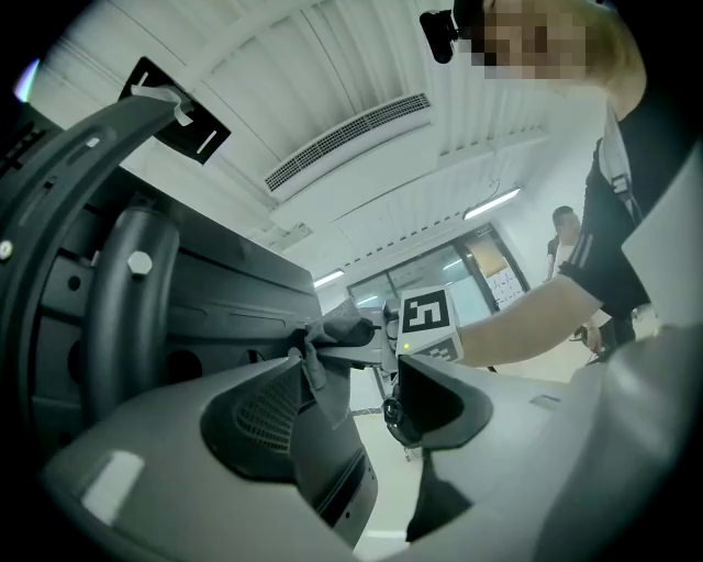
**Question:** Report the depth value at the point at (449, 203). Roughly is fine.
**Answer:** It's 251 cm away.

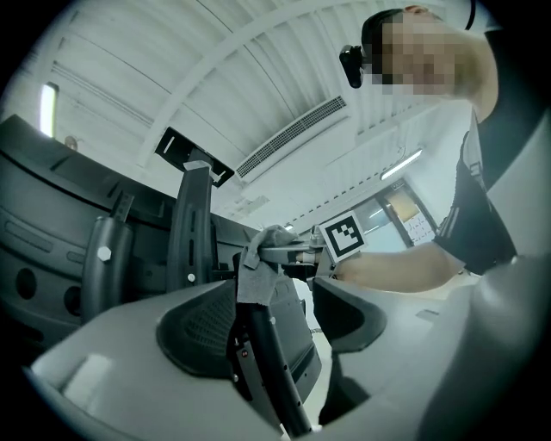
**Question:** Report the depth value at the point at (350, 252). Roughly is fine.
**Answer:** It's 19 cm away.

